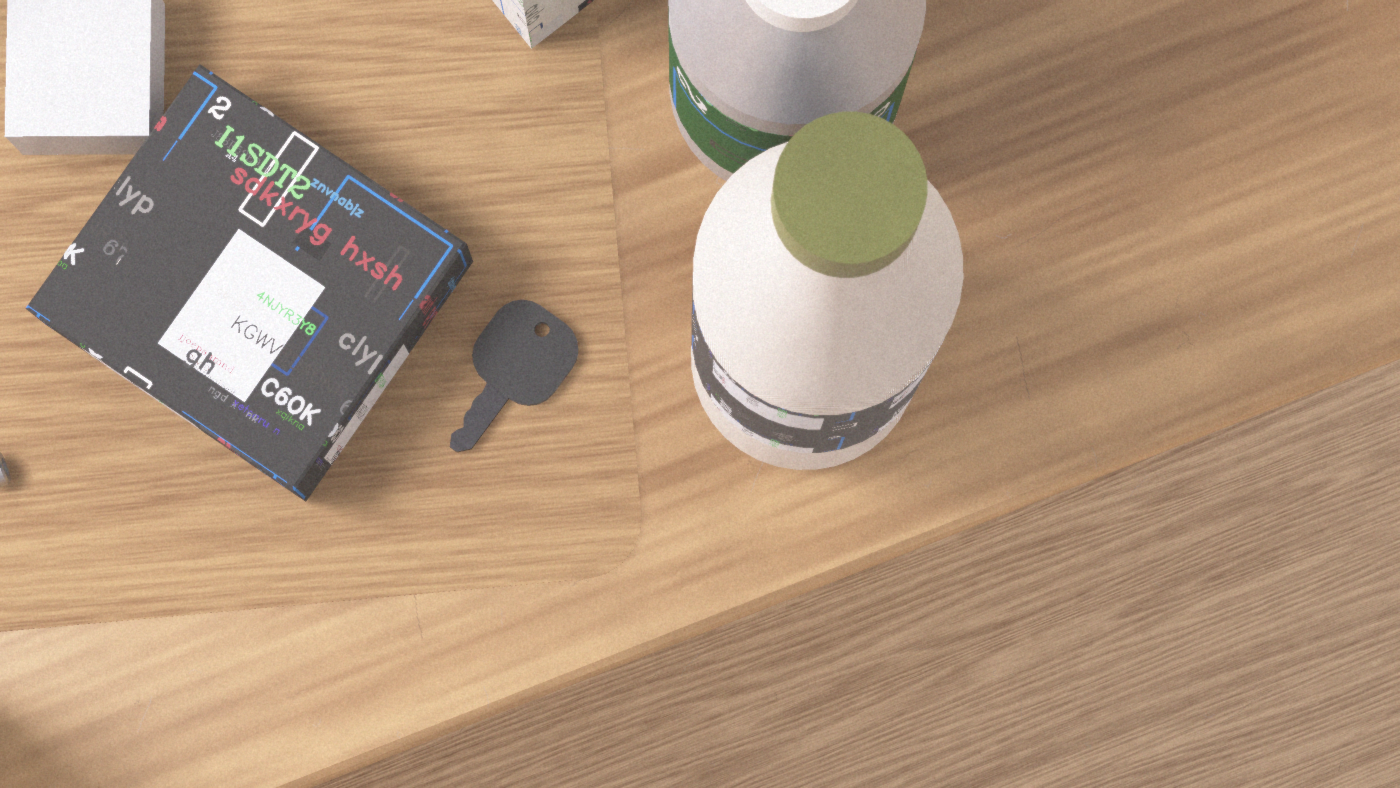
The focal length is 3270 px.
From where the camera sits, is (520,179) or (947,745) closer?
(520,179)

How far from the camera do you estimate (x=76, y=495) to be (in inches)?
33.69

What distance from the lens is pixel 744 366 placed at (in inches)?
28.36

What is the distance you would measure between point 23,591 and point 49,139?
11.8 cm

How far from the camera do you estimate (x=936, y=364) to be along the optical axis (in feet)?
2.829

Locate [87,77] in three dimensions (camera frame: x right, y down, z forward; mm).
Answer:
(-158, -82, 846)

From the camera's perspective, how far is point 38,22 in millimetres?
848

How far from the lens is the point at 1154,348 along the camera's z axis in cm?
86.3

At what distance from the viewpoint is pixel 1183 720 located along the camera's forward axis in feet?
5.601

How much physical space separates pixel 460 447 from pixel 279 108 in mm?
103

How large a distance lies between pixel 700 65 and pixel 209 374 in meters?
0.155

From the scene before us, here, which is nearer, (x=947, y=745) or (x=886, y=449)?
(x=886, y=449)

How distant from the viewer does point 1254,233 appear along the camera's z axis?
0.867 metres

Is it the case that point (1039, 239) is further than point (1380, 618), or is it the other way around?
point (1380, 618)

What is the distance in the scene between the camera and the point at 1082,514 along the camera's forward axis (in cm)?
172.1

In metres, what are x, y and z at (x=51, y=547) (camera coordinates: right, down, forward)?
(-0.169, 0.040, 0.854)

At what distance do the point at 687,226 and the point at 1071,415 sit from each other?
113 mm

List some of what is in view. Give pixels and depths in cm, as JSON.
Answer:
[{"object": "box", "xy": [252, 282], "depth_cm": 83.4}, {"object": "bottle", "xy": [822, 292], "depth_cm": 66.8}]
